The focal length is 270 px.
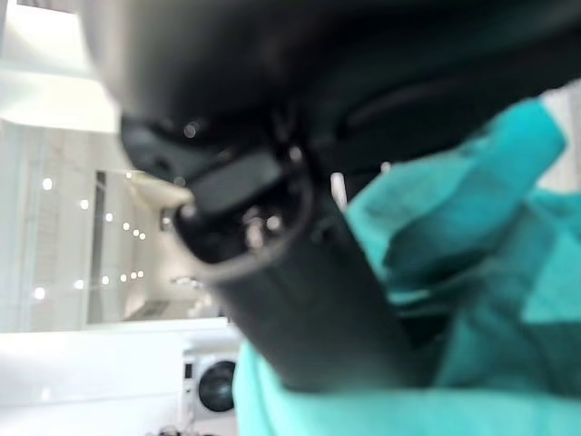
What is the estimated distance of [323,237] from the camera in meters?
0.06

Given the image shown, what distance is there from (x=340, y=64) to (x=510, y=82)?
32 mm

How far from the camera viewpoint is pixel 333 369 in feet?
0.23

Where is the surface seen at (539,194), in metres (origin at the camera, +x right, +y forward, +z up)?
(0.078, 0.085, 0.010)

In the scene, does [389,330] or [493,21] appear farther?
[389,330]

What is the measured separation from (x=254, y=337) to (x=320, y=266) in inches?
1.00

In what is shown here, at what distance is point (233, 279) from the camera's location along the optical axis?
6.1 cm

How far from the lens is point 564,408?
0.06 metres

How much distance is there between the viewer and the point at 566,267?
0.257 ft

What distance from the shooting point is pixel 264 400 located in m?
0.08

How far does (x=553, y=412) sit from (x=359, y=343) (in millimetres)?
46

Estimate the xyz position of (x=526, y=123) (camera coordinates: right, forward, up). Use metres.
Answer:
(0.066, 0.077, 0.030)

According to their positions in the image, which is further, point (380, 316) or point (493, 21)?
point (380, 316)

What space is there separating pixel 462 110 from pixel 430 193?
3.4cm

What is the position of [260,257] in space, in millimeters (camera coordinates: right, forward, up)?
(-6, 59, -6)

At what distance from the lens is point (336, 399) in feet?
0.23

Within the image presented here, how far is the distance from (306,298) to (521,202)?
71 mm

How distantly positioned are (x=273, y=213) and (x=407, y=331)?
0.05 metres

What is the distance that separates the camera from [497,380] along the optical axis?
0.07 metres

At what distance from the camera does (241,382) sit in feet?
0.29

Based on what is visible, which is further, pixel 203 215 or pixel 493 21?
pixel 203 215
